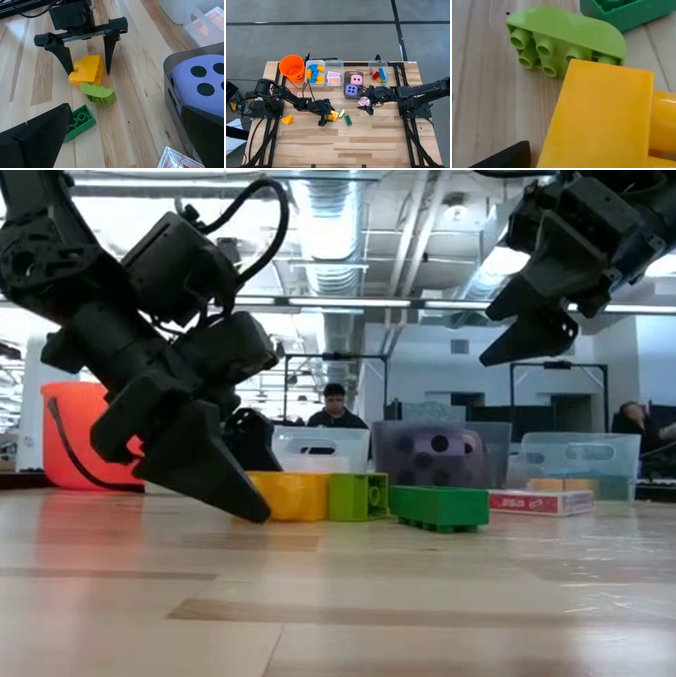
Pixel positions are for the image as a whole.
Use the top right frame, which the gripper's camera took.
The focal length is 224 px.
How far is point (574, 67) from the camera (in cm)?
9.8
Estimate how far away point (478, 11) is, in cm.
16.3
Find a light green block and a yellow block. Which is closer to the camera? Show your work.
Light green block: at (566, 40), depth ≈ 10.7 cm
Yellow block: at (605, 147), depth ≈ 8.1 cm
Compare the depths: 8.1 < 10.7
Closer to the camera: yellow block
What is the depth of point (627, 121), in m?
0.086
